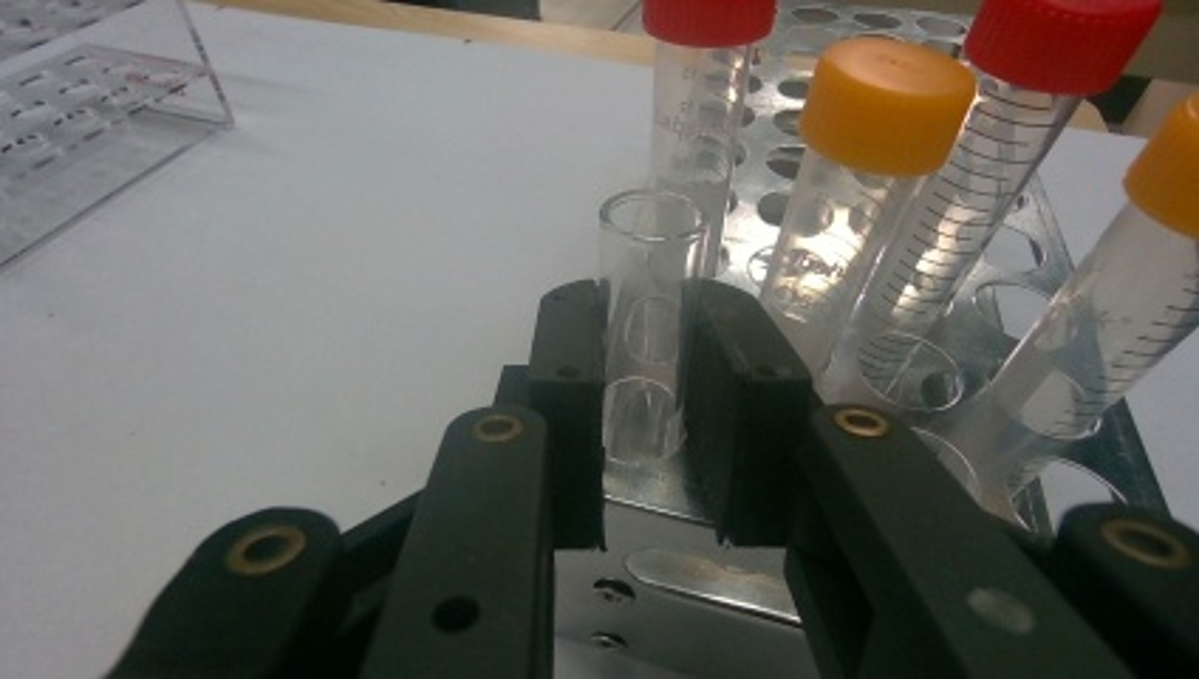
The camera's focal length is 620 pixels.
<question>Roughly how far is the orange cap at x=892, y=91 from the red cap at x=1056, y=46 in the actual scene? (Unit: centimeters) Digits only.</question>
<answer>2.6</answer>
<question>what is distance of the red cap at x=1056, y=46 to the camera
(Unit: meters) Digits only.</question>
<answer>0.082</answer>
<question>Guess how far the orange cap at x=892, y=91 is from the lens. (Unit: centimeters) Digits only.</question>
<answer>7.7</answer>
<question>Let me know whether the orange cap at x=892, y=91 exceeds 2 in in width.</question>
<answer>no</answer>
